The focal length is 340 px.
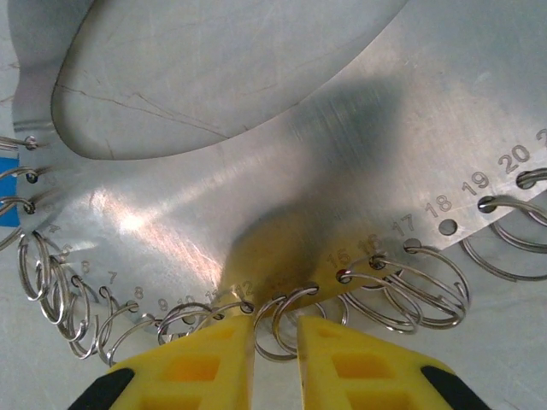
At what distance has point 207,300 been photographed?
104 mm

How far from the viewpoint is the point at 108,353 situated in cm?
11.8

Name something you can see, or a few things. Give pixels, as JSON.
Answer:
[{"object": "keyring", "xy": [345, 277]}]

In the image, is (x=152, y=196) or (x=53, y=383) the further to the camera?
(x=53, y=383)

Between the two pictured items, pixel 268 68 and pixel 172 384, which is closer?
pixel 172 384

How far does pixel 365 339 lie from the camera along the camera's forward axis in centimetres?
7.4

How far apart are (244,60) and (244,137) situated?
2.0 cm

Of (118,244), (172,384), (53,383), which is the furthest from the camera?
(53,383)

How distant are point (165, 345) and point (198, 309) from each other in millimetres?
32

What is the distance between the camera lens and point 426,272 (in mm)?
92

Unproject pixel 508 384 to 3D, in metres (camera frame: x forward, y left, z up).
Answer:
(0.097, -0.070, -0.052)

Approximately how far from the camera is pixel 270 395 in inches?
4.37

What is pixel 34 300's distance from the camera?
0.383ft

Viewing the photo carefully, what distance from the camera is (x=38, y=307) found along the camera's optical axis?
0.118 m

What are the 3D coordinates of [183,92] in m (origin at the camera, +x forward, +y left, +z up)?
(0.091, 0.023, 0.031)

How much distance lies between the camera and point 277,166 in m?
0.091

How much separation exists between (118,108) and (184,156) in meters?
0.023

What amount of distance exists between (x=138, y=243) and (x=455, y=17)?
0.340 feet
